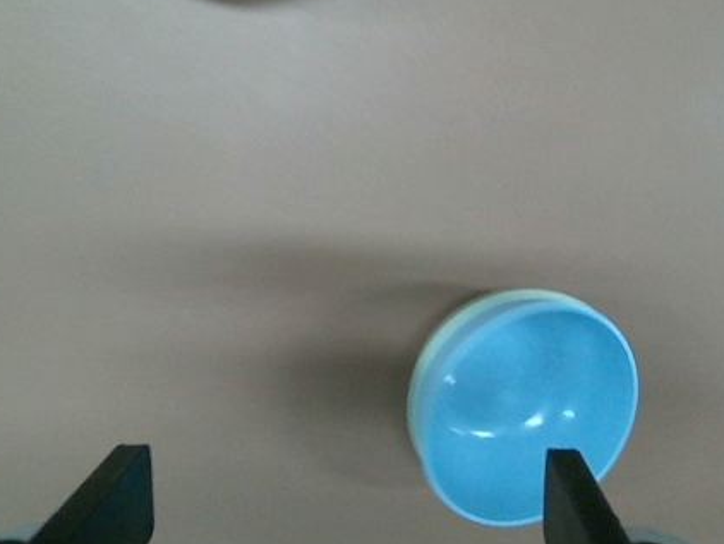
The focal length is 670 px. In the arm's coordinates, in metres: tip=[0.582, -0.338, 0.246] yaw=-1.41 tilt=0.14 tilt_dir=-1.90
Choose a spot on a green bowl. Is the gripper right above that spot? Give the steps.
Green bowl: pixel (429, 352)
Where the gripper would land: (324, 251)
Offset right in the picture ≈ 0.058 m
Offset up in the picture ≈ -0.054 m
Picture right, in the arm's axes = (cos(yaw), sin(yaw)) = (cos(-1.41), sin(-1.41)) = (0.160, -0.987)
Picture up, in the arm's axes = (-sin(yaw), cos(yaw)) = (0.987, 0.160)
Move = offset right × picture right + offset up × picture up = 0.058 × (0.160, -0.987) + (-0.054) × (0.987, 0.160) = (-0.044, -0.066) m
Target = tip + move = (0.582, -0.338) + (-0.044, -0.066) = (0.538, -0.404) m
Length of the move = √((-0.044)² + (-0.066)²) = 0.079 m
Lined up (within 0.02 m)? 0.079 ≥ 0.02, so no
